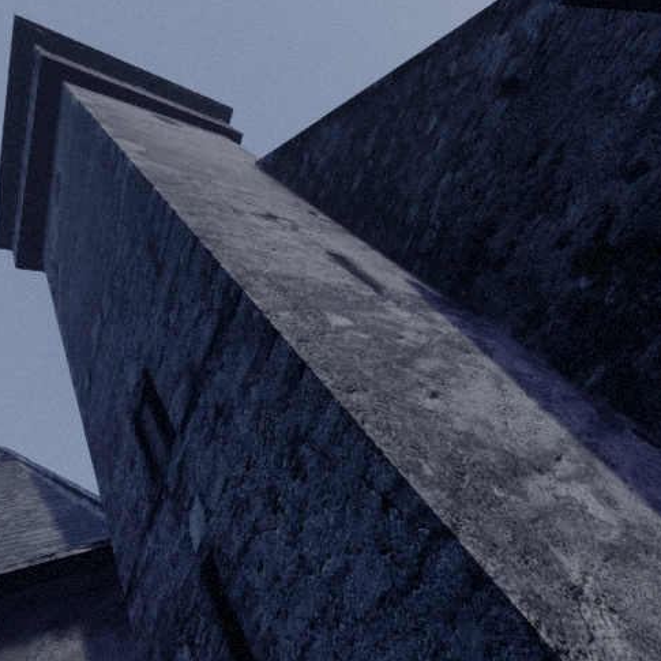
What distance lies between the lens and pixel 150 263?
11.9 feet

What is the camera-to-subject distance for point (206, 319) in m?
2.81

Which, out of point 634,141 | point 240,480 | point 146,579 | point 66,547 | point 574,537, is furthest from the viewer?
point 66,547

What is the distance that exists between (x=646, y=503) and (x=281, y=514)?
68.8 inches

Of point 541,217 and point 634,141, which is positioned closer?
point 634,141

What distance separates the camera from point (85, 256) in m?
5.51

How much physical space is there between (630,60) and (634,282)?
5.20ft

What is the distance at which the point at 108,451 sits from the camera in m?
4.46

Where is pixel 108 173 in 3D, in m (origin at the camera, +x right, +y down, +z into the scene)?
(-2.49, -1.74, 4.75)

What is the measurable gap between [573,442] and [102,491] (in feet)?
14.7

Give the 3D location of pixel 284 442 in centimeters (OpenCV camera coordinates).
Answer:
(-23, 55, 213)

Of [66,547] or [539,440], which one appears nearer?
[539,440]

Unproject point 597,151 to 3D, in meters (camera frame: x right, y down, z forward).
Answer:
(1.98, -1.33, 3.38)

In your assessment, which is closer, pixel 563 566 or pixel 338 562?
pixel 563 566

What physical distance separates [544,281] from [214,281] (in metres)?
2.63

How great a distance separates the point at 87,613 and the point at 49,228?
6436 mm

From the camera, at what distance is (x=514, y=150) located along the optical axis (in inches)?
152

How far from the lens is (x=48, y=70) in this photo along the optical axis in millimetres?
7026

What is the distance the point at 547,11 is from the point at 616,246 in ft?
6.72

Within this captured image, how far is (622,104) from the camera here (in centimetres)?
327

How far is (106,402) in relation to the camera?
455cm

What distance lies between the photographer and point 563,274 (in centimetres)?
353

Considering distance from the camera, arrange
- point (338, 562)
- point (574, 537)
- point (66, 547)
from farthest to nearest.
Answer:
1. point (66, 547)
2. point (338, 562)
3. point (574, 537)
